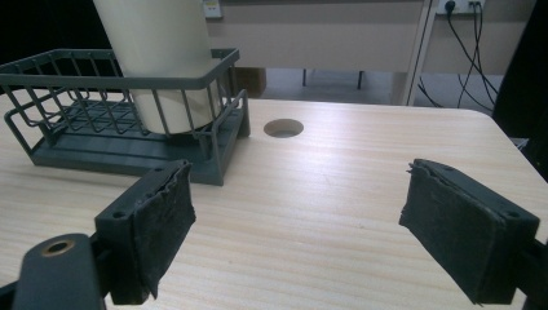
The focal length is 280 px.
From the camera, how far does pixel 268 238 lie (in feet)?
0.703

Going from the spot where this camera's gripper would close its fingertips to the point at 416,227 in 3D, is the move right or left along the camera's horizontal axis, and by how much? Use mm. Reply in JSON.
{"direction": "right", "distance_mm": 39}

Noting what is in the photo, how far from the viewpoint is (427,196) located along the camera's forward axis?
88mm

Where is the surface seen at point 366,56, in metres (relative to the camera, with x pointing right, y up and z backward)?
(0.474, 0.504, -1.429)

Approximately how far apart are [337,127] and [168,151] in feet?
0.658

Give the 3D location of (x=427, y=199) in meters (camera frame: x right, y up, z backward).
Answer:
(0.049, -0.014, -0.088)

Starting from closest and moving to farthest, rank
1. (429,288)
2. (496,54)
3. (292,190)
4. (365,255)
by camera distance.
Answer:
1. (429,288)
2. (365,255)
3. (292,190)
4. (496,54)

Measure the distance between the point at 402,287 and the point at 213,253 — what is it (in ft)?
0.423

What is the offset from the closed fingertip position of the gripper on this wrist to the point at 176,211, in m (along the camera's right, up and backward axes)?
(-0.039, -0.011, 0.026)

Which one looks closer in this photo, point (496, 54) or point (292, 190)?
point (292, 190)

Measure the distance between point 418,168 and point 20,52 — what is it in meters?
1.602

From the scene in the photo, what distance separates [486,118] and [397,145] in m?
0.142

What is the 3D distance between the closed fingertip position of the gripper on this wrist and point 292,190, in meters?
0.147

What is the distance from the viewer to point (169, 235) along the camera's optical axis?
8.2 cm

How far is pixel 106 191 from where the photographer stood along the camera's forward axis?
27.0 centimetres

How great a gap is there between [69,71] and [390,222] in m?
1.311

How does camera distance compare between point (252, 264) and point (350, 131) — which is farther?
point (350, 131)

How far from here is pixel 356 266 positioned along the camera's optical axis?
19.0 centimetres

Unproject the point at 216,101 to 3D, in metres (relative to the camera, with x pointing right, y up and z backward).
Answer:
(-0.054, 0.051, -0.266)

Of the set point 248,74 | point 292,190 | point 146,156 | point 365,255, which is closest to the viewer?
point 365,255

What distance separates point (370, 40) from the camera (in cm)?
137.9

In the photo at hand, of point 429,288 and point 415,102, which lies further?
point 415,102

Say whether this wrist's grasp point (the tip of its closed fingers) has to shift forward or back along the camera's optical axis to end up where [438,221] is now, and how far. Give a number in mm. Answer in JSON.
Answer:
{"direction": "back", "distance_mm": 29}

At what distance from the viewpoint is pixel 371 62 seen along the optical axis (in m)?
1.442

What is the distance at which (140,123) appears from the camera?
0.293 meters

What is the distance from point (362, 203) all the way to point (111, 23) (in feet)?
0.799

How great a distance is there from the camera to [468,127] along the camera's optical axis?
33.6cm
